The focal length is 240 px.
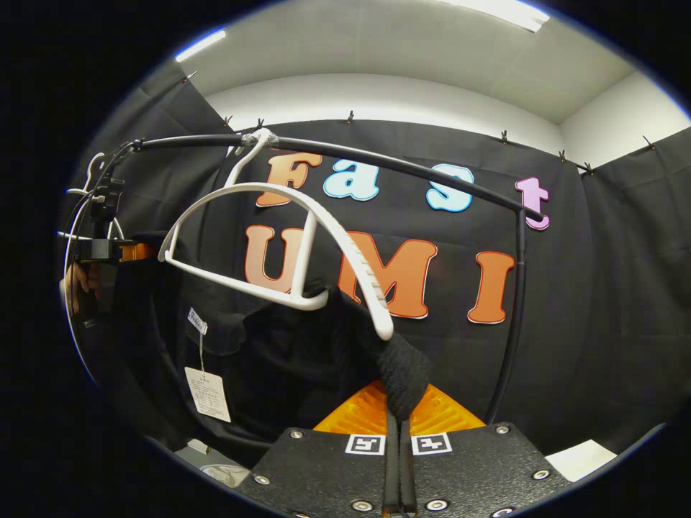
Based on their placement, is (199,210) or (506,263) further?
(199,210)

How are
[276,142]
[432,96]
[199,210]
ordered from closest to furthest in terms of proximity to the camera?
[276,142], [199,210], [432,96]

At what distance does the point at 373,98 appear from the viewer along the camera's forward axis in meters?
1.392

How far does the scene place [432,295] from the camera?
795 millimetres

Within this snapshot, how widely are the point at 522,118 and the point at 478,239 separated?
6.733 ft

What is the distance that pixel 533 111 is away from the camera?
1377 millimetres

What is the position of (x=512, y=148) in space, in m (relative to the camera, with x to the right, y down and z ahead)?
(0.811, -0.666, 0.818)

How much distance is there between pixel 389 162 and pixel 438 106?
2.088 m

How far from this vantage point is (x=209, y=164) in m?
0.991

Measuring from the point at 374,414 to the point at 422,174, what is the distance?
0.956ft

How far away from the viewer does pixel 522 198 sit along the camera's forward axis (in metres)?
0.761

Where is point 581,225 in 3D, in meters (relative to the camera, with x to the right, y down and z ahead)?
(1.113, -0.203, 0.660)

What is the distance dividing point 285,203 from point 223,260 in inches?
17.78

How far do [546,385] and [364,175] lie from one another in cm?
140.0

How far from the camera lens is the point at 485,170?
32.55 inches

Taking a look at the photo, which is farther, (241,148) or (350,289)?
(350,289)

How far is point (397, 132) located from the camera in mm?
964

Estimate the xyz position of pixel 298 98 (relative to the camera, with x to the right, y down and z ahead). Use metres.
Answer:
(-0.442, -1.356, 1.323)

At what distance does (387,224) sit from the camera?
2.867 ft

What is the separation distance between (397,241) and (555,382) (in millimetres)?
1089

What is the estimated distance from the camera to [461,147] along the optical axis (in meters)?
0.877

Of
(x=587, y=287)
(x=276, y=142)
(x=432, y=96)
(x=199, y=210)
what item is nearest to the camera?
(x=276, y=142)
